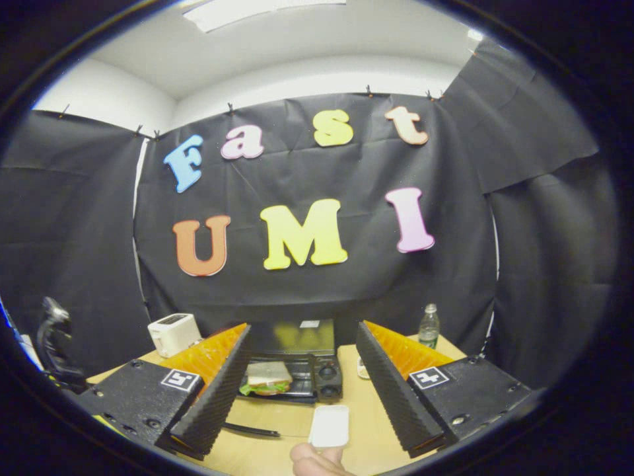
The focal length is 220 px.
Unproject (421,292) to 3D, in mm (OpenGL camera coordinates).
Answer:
(446, -255, -804)

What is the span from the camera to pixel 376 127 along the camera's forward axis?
0.929 meters

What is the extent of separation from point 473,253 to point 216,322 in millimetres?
1233

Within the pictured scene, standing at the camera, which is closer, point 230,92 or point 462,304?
point 462,304

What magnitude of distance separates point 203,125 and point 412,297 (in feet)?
4.729

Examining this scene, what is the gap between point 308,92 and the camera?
101.6 cm

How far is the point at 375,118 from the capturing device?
3.083 feet

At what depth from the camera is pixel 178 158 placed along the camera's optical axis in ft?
2.957

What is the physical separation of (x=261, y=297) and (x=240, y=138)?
88.1 cm

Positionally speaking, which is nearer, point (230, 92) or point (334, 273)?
point (334, 273)

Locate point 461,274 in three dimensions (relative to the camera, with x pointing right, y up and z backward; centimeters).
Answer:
(68.2, -18.4, -81.5)

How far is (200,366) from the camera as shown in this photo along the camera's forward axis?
0.075 meters

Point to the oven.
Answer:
(326,377)

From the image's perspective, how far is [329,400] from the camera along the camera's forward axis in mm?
361

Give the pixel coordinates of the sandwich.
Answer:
(267, 379)

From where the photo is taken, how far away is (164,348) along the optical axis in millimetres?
558

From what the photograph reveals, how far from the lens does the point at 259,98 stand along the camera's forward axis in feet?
3.288

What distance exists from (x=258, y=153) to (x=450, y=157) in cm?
97.5
